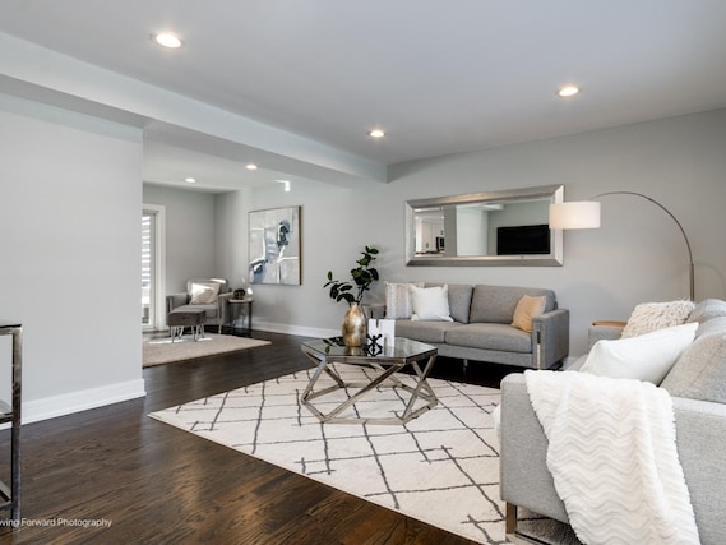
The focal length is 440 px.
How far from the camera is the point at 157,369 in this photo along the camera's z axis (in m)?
4.60

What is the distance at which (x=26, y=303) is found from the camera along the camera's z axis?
309 centimetres

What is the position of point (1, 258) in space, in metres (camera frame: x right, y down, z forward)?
(-2.39, -0.09, 2.98)

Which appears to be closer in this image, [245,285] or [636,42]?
[636,42]

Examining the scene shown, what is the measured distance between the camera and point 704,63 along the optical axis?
2.90 metres

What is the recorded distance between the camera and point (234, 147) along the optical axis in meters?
4.12

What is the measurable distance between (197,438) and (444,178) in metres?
4.01

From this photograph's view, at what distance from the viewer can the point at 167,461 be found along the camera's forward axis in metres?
2.44

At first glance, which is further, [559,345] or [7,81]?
[559,345]

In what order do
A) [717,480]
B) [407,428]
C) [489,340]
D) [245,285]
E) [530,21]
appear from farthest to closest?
[245,285] → [489,340] → [407,428] → [530,21] → [717,480]

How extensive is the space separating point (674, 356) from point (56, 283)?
3751mm

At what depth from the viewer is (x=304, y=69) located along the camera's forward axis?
3.05 meters

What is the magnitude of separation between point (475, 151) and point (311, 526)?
4439 millimetres

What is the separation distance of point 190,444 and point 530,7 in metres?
3.09

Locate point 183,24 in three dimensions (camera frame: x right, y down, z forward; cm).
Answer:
(-100, -138, 249)

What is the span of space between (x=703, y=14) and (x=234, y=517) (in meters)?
3.45

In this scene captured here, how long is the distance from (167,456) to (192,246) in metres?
6.07

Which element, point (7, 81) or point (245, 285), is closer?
point (7, 81)

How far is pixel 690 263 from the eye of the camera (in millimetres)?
3694

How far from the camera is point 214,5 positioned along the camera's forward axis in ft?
7.57

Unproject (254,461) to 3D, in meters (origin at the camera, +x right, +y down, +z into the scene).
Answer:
(-0.59, 1.04, 2.43)

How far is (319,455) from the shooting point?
2.49 metres

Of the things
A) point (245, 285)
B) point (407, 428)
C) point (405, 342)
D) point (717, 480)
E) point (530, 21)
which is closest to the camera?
point (717, 480)
